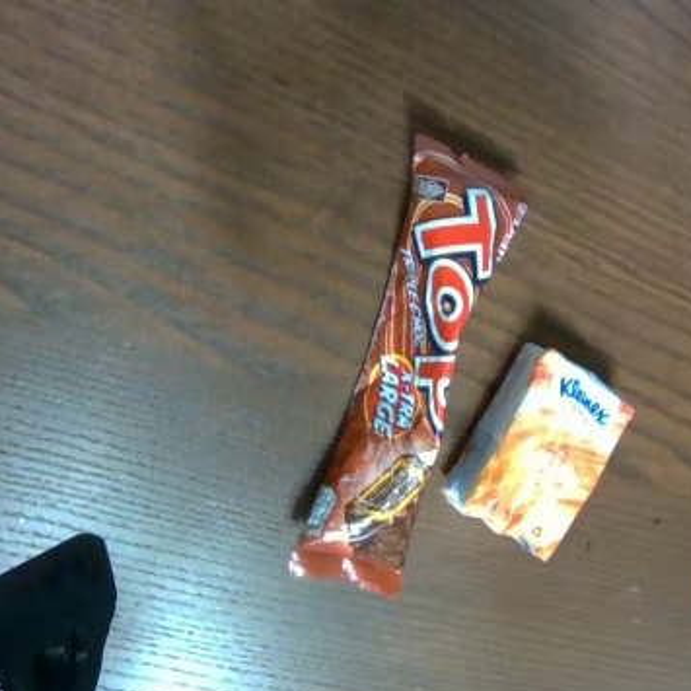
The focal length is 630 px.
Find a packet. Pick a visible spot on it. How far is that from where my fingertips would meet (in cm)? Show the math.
Where the fingertips would meet: pixel (401, 575), depth ≈ 9.5 cm
Packet: pixel (466, 211), depth ≈ 22.3 cm
Ahead = object depth - fingertip depth = 22.3 - 9.5 = 12.8 cm
Right of the fingertips ≈ 2.1 cm
Down from the fingertips ≈ -8.3 cm
Straight-line distance = sqrt(ahead^2 + right^2 + down^2) = sqrt(12.8^2 + 2.1^2 + (-8.3)^2) = 15.4 cm
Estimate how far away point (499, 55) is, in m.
0.255
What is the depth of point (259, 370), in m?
0.245
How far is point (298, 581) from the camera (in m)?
0.261
